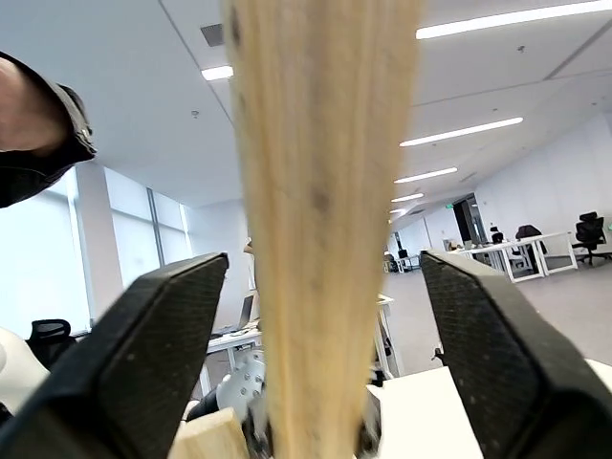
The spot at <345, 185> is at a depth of 6.7 centimeters.
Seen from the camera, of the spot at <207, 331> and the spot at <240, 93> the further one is the spot at <207, 331>.
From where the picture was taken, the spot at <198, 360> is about 8.2 centimeters away.
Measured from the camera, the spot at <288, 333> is 7.5 centimeters away.
